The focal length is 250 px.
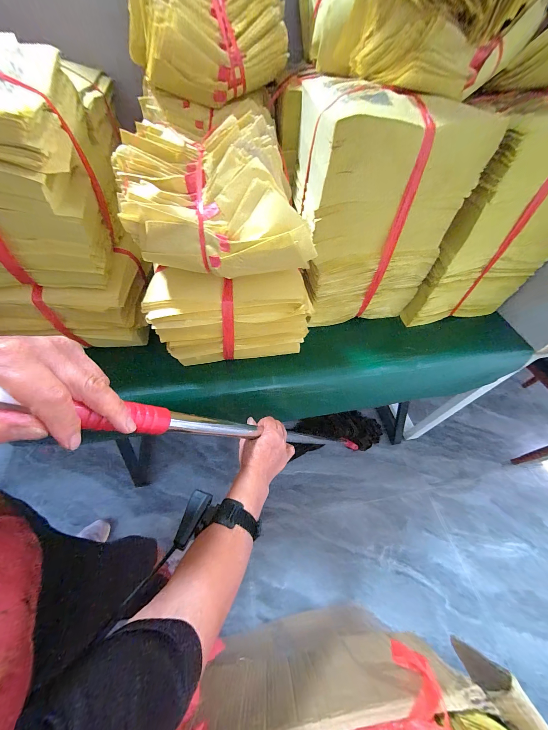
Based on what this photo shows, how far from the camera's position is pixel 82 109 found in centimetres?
41.8

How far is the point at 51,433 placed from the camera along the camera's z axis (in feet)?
0.586

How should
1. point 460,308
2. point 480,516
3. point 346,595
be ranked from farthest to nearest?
point 480,516, point 346,595, point 460,308

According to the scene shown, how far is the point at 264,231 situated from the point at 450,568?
1.341 metres

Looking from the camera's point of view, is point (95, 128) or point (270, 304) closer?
point (270, 304)

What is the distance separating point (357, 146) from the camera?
34.3 cm

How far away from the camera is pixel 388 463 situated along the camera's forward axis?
117.5cm

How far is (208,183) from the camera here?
0.312 meters

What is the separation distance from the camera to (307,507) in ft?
3.486

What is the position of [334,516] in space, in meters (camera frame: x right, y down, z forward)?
(0.252, 0.630, 1.041)

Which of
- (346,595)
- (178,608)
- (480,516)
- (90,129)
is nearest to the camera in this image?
(178,608)

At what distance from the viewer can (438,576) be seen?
0.949m

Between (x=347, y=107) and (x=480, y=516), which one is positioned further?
(x=480, y=516)

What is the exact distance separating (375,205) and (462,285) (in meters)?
0.310

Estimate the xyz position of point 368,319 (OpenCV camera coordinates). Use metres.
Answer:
(0.245, -0.119, 0.647)

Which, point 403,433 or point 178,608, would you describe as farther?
point 403,433

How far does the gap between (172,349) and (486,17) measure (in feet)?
1.970

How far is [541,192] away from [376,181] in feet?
0.977

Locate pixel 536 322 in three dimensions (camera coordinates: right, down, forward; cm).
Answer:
(63.3, -10.1, 60.4)

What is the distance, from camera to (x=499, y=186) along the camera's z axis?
40.6 centimetres

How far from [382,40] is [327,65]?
157mm

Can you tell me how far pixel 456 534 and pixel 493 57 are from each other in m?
1.380

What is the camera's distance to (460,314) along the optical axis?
650mm
